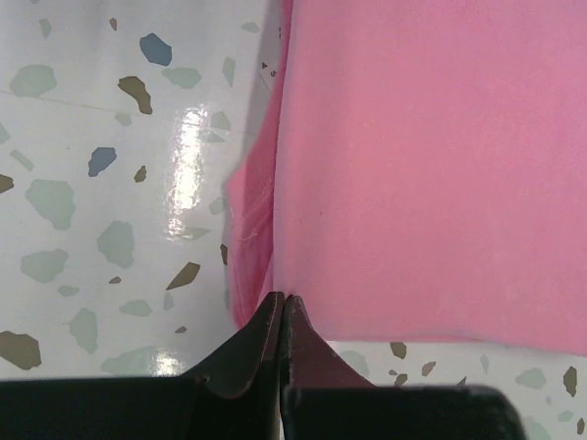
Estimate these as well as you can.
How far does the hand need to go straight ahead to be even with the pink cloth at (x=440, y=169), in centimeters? 7.6 centimeters
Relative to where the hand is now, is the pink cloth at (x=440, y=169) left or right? right
